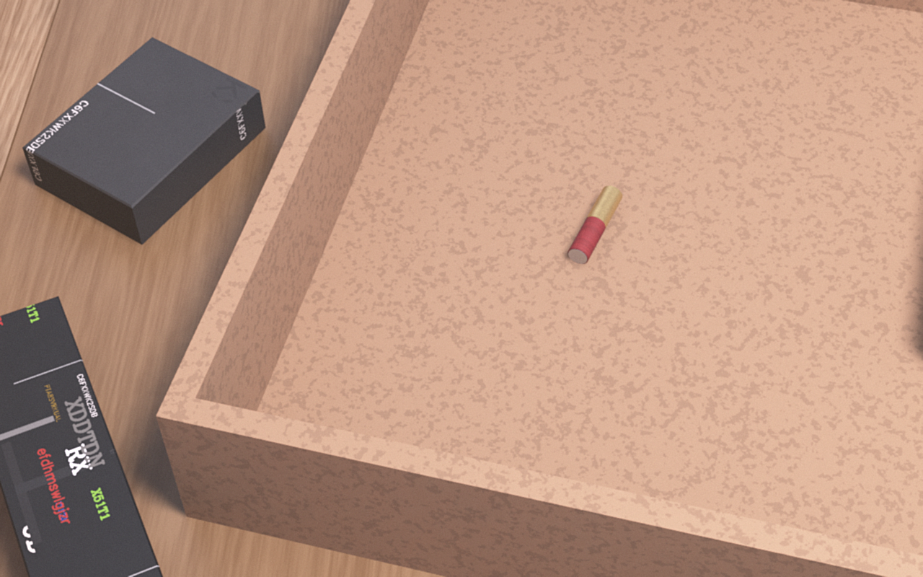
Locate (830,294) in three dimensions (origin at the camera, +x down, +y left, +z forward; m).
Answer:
(0.003, -0.170, 0.719)

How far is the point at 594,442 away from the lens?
2.201ft

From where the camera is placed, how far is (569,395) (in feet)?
2.252

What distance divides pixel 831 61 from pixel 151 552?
43.9 centimetres

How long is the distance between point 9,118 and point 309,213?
46.14 inches

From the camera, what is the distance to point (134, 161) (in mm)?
746

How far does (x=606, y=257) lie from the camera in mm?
735

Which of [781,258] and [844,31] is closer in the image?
[781,258]

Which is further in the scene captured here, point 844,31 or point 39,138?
point 844,31

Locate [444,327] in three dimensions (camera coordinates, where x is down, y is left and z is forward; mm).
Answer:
(18, 8, 712)

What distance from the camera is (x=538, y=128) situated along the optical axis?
78.9 centimetres

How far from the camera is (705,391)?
686mm

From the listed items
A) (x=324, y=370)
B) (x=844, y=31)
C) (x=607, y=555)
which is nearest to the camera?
(x=607, y=555)

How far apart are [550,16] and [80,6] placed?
25.8cm

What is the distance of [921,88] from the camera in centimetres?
80.3

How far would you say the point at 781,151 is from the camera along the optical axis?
77.6 cm

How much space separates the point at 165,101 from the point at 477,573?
295mm

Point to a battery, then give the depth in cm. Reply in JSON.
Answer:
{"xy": [595, 224], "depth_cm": 73.5}
